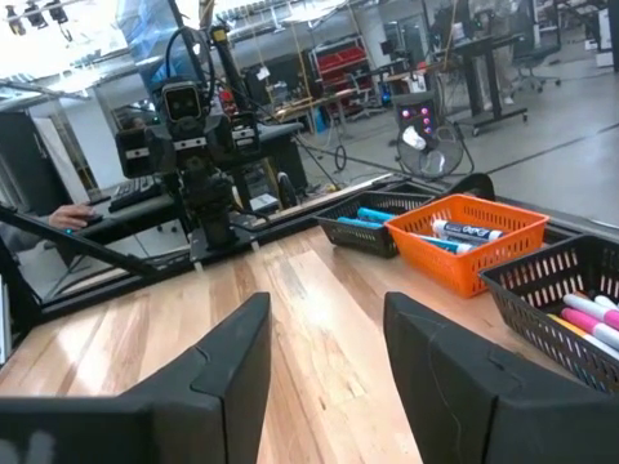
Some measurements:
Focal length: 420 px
The surface at (379, 58) or the surface at (595, 150): which one is farther away from the camera?
surface at (379, 58)
Identify the one closer to the camera: the surface at (154, 242) or the surface at (517, 47).
surface at (154, 242)
What's the distance from my viewpoint to the surface at (388, 61) in metres? Leave out the unit.
4.24
Which one is closer to the lens, the surface at (49, 193) or the surface at (203, 272), in this image?
surface at (203, 272)
How far does the surface at (154, 242) sit from the surface at (388, 61) in metres? Leave out the unit.
3.80
